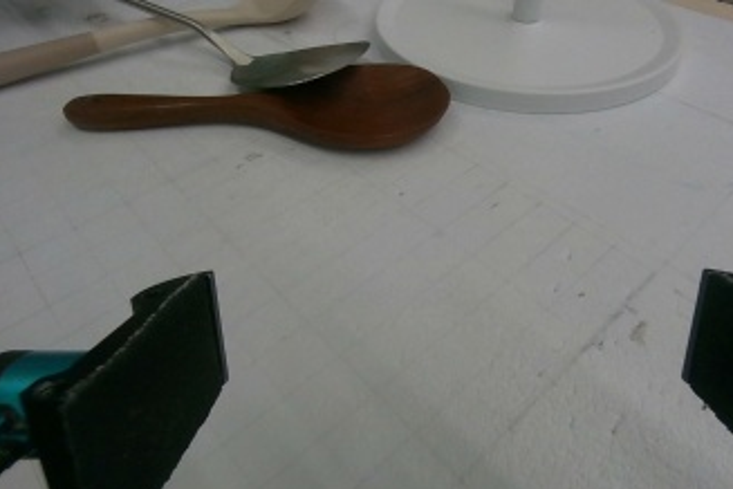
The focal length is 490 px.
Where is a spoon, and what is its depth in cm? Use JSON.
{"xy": [370, 106], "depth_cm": 26.7}
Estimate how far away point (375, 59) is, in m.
0.32
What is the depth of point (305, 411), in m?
0.16
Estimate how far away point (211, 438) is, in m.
0.16
